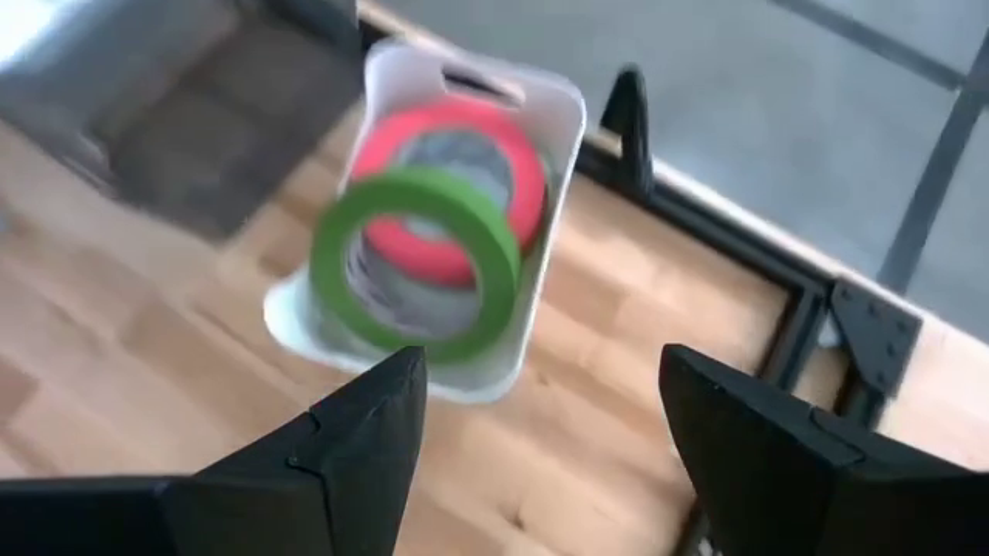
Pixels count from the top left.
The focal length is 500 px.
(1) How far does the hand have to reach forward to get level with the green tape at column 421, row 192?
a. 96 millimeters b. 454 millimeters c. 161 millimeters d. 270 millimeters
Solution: c
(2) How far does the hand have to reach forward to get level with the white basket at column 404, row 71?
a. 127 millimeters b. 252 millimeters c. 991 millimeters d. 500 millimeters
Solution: b
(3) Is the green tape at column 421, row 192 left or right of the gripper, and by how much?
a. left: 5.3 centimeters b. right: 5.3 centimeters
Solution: a
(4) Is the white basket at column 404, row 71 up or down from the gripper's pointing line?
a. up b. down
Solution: a
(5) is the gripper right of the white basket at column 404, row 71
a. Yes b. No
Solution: a
